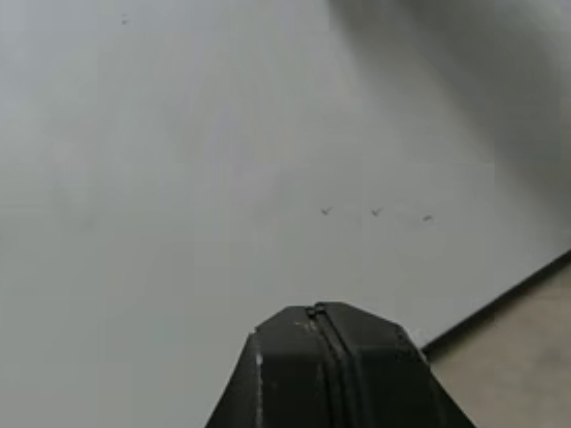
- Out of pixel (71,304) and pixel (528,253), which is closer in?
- pixel (71,304)
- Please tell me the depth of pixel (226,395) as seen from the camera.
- approximately 0.077 m
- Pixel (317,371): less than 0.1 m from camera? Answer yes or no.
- yes
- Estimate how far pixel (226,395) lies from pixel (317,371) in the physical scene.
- approximately 0.009 m
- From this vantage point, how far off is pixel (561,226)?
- approximately 0.247 m
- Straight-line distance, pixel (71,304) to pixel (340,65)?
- approximately 0.075 m
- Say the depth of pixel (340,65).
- approximately 0.170 m
